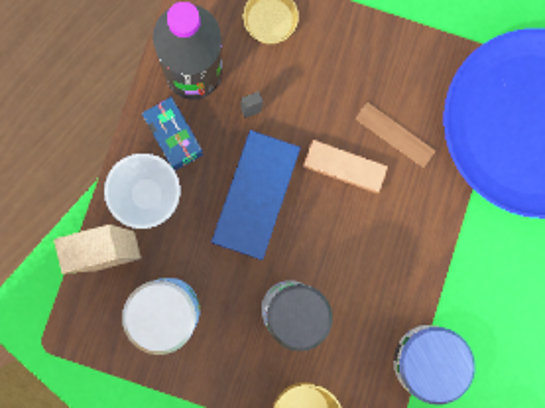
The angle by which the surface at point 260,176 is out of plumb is 90 degrees.
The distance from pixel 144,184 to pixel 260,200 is 14 centimeters.
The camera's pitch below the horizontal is 84 degrees.
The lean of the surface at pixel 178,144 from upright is 90 degrees.
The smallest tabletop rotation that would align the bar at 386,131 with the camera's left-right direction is 36 degrees.
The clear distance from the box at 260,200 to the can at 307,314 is 3 centimeters.
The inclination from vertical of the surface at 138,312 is 89 degrees.
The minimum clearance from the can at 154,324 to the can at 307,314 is 7 centimeters.
